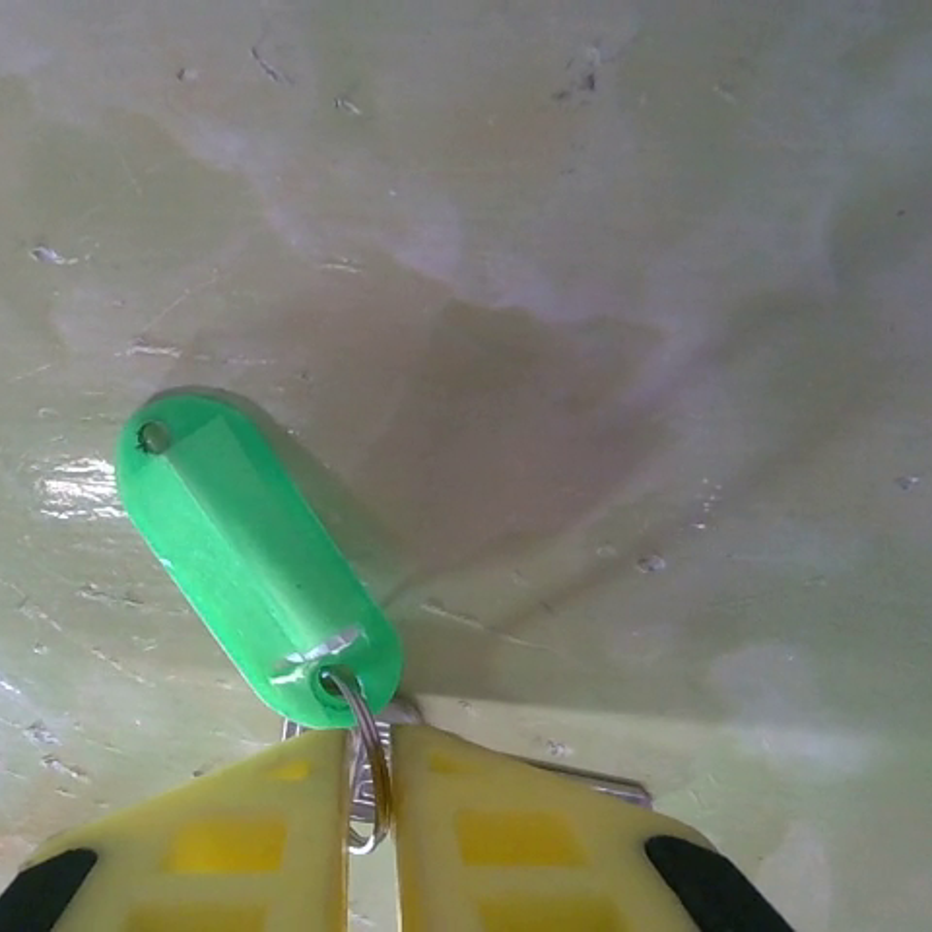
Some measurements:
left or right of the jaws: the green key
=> left
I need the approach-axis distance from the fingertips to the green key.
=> approximately 1 centimeter
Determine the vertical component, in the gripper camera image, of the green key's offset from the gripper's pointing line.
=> up by 2 centimeters
